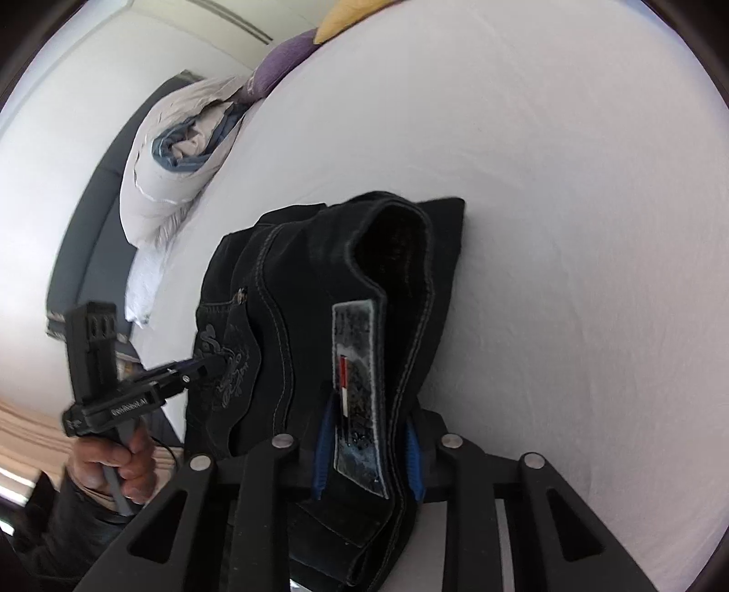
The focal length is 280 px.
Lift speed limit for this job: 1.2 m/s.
Input: In this picture, how far from the camera is the rolled white duvet at pixel (173, 169)?
Output: Roughly 614 mm.
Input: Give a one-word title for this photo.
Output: Laundry
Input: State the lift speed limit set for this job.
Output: 1.2 m/s
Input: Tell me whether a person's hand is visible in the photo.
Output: Yes, a hand is visible at the lower left.
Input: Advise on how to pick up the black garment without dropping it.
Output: Pinch a thick fold of the fabric firmly and lift slowly so it doesn't slip out.
